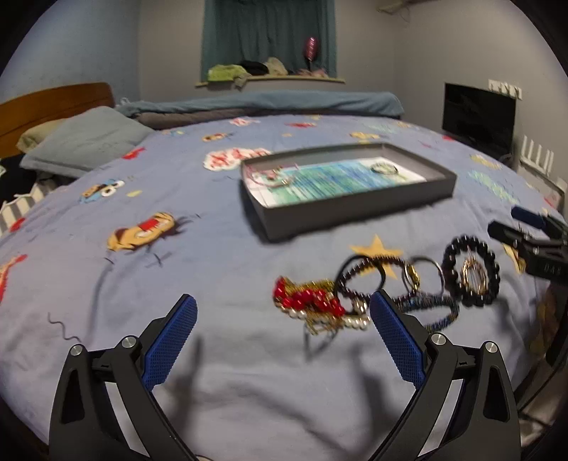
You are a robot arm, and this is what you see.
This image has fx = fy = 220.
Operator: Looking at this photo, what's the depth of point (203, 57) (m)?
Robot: 1.590m from the camera.
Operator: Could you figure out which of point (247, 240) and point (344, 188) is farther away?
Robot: Point (344, 188), it's more distant.
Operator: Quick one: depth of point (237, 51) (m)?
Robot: Maybe 2.007m.
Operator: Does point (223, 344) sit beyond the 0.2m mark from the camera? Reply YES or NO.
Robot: NO
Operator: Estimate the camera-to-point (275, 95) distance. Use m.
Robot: It's 1.078m away.
